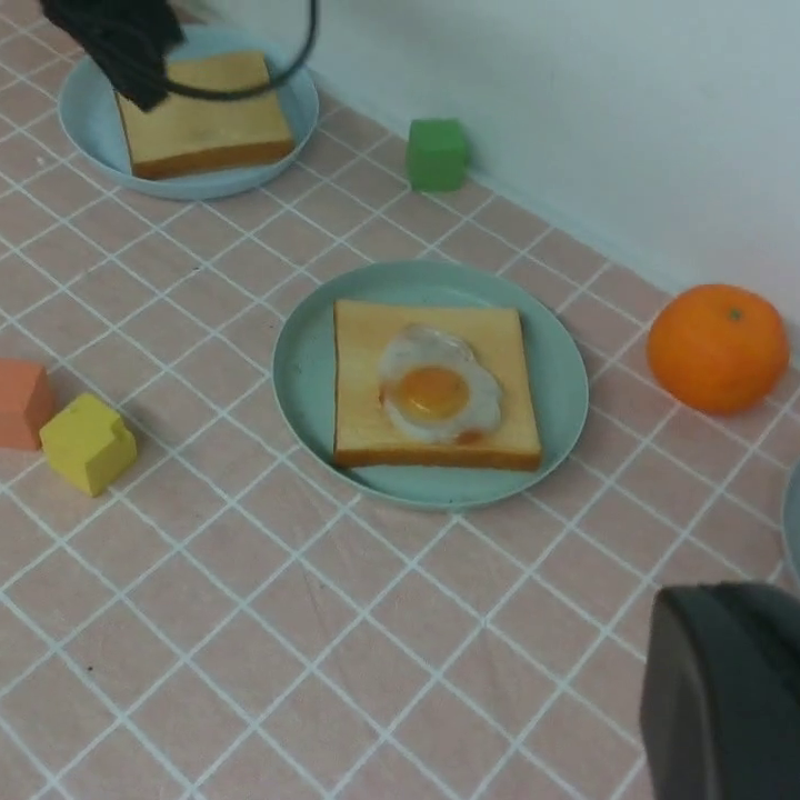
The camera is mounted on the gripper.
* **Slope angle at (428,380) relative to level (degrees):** 8
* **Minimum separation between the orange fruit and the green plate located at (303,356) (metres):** 0.037
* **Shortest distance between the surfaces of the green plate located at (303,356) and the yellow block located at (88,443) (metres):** 0.090
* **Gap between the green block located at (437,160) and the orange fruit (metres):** 0.186
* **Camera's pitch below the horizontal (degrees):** 51
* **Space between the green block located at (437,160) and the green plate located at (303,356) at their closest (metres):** 0.091
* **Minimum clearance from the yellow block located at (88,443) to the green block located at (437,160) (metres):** 0.296
